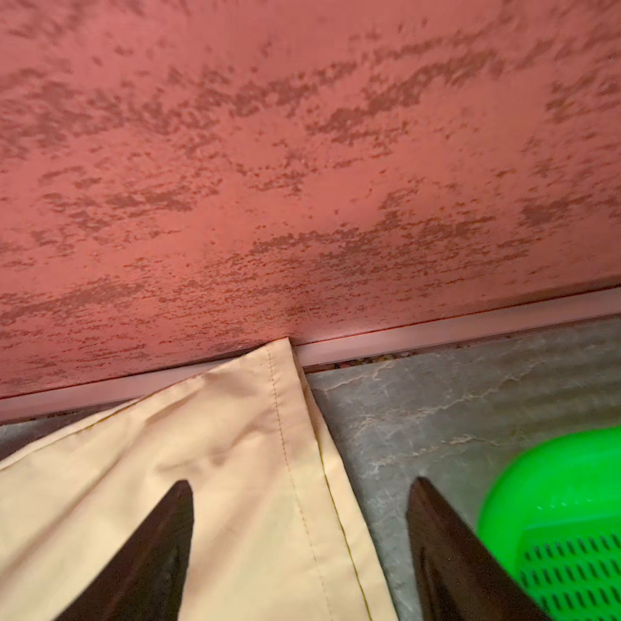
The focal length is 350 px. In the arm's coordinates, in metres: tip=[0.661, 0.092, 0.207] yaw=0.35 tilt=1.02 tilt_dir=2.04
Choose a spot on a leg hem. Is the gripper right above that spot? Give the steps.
Leg hem: at (289, 430)
Where the gripper would land: (339, 515)
Offset right in the picture ≈ -0.035 m
Offset up in the picture ≈ 0.054 m
Picture right, in the arm's axes = (cos(yaw), sin(yaw)) = (cos(0.35), sin(0.35)) = (0.939, 0.343)
Picture up, in the arm's axes = (-sin(yaw), cos(yaw)) = (-0.343, 0.939)
Move = offset right * picture right + offset up * picture up = -0.035 * (0.939, 0.343) + 0.054 * (-0.343, 0.939) = (-0.051, 0.039) m
Target = tip + move = (0.661, 0.092) + (-0.051, 0.039) = (0.610, 0.131) m
Length of the move = sqrt((-0.051)^2 + 0.039^2) = 0.064 m
Lined up (within 0.02 m)? 0.064 >= 0.02, so no
